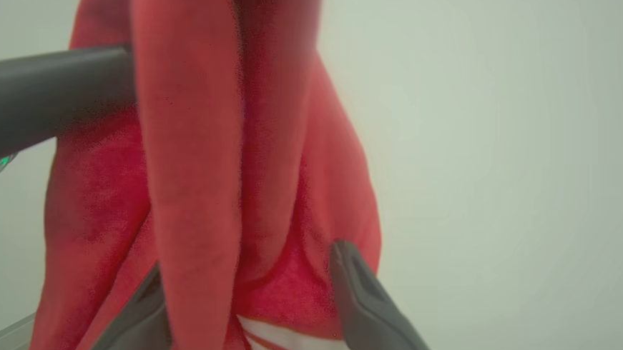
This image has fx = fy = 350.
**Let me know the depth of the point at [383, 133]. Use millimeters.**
569

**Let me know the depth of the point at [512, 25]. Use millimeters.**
484

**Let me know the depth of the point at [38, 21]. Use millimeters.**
636

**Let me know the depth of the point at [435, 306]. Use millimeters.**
593

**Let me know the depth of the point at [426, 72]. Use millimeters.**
531

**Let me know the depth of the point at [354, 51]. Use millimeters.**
565

